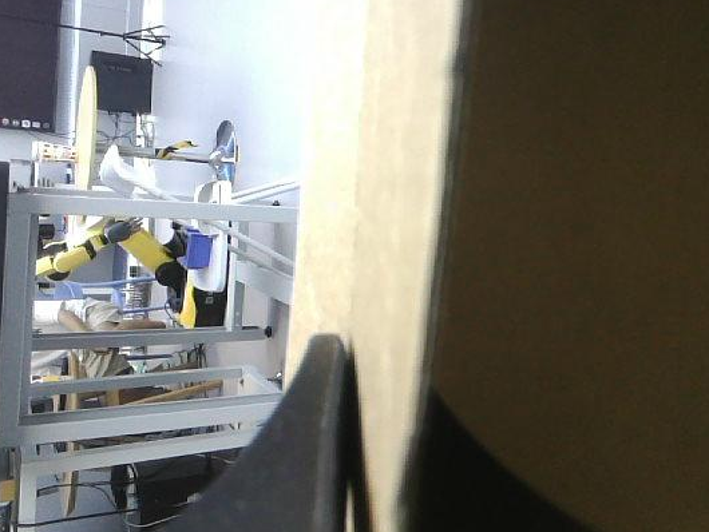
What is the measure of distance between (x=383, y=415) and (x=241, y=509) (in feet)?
0.09

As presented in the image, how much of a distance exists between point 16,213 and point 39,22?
11.638 feet

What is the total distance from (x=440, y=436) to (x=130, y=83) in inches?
171.94

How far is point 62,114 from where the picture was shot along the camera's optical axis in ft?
13.65

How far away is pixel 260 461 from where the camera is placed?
3.15 inches

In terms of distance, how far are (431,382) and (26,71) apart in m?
4.61

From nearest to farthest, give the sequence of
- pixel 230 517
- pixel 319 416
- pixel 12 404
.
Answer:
pixel 230 517
pixel 319 416
pixel 12 404

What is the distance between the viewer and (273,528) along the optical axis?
0.07 meters

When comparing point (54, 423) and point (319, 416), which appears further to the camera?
point (54, 423)

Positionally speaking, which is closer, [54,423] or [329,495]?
[329,495]

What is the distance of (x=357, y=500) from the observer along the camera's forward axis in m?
0.09

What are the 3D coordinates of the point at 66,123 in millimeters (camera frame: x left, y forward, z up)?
(1835, 4178, 910)

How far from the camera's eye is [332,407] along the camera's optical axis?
92 millimetres

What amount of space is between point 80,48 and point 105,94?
402mm

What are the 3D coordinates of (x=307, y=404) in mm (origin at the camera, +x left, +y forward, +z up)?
(7, 93, -19)

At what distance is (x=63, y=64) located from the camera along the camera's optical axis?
13.514ft

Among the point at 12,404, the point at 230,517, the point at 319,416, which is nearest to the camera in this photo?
the point at 230,517

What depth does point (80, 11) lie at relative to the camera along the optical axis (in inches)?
160.84

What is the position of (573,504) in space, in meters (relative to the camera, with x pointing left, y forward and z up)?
(-0.036, 0.115, -0.040)

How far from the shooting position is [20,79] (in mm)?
4035

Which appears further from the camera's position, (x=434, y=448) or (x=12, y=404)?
(x=12, y=404)

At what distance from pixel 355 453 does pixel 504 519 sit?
40 millimetres

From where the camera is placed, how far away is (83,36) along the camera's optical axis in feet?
13.50
